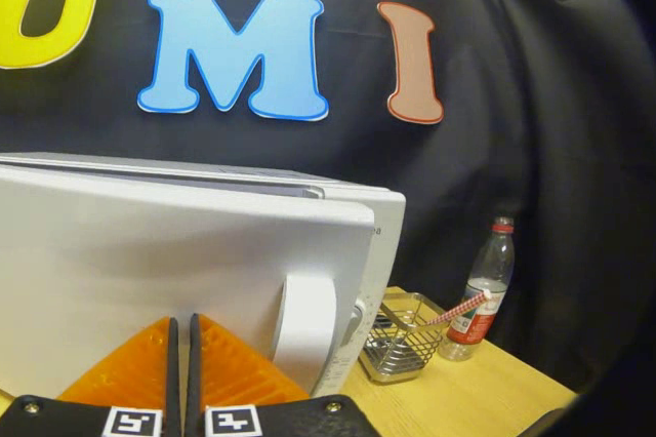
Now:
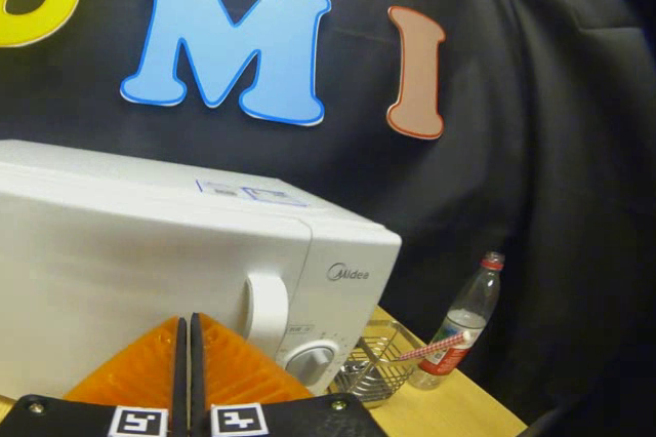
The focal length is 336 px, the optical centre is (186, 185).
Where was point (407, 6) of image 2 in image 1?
[395, 1]
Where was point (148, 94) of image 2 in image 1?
[163, 104]
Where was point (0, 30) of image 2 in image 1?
[18, 52]
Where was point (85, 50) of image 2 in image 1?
[101, 66]
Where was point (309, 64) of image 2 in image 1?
[309, 63]
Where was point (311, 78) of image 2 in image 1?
[313, 76]
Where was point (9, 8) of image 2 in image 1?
[24, 31]
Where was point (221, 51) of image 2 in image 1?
[228, 58]
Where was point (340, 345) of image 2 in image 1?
[366, 300]
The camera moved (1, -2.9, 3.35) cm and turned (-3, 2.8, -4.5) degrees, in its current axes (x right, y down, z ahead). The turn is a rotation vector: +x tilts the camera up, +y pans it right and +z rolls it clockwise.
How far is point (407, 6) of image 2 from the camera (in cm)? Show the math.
Match in image 1: (395, 1)
Lens distortion: too large to triangulate
Depth by eye ≈ 47.7 cm
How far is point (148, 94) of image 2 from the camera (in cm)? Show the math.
Match in image 1: (163, 104)
Lens distortion: too large to triangulate
Depth by eye ≈ 52.3 cm
